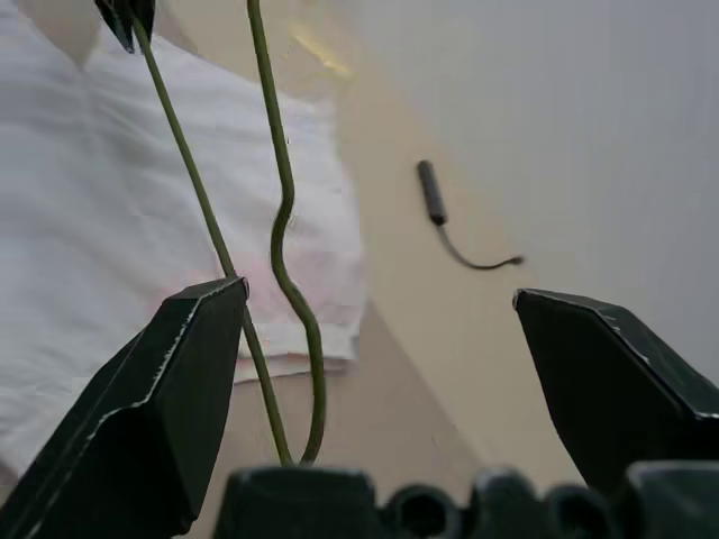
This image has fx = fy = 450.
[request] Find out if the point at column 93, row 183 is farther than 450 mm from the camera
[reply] No.
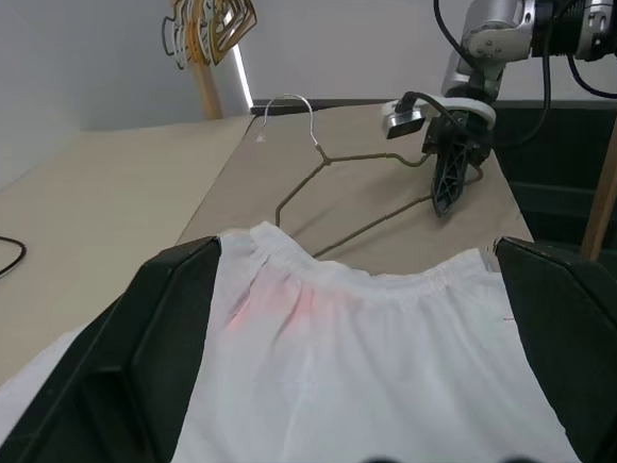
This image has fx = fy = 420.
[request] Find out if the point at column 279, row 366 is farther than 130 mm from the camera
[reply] Yes.
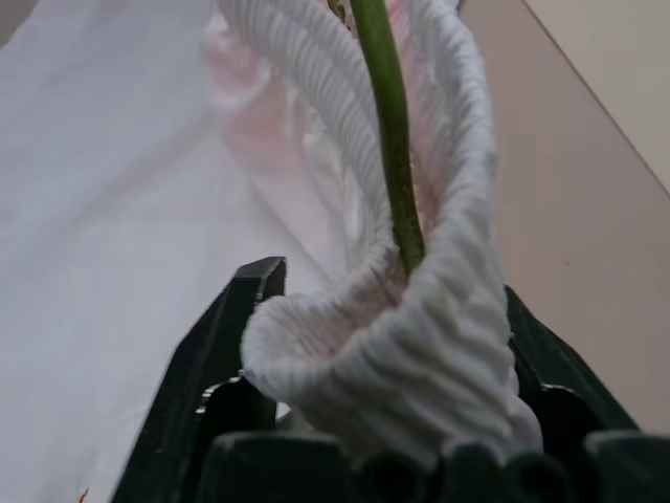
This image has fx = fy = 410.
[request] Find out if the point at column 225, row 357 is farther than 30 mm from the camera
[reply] Yes.
